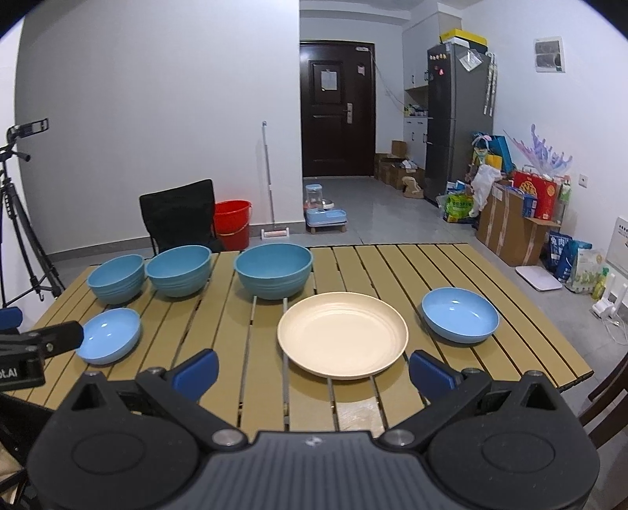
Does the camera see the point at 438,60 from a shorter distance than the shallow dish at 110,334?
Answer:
no
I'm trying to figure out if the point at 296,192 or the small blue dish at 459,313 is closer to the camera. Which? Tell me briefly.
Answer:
That would be the small blue dish at 459,313.
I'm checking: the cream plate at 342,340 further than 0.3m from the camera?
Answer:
yes
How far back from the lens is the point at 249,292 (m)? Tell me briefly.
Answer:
I'd say 0.57m.
